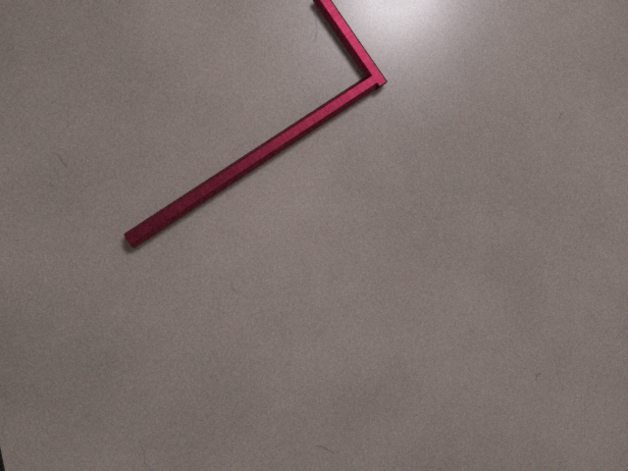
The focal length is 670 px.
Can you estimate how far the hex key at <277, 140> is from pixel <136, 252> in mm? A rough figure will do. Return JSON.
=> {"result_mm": 49}
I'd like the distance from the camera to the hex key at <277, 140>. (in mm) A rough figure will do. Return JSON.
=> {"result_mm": 188}
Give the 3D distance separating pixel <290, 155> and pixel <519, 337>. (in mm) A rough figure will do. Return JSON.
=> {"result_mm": 87}
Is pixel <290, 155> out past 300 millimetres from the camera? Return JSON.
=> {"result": false}
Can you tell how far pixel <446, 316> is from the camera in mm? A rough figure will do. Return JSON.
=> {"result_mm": 194}
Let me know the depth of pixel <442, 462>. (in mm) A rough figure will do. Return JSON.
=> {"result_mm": 190}
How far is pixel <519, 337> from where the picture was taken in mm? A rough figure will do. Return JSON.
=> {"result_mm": 197}
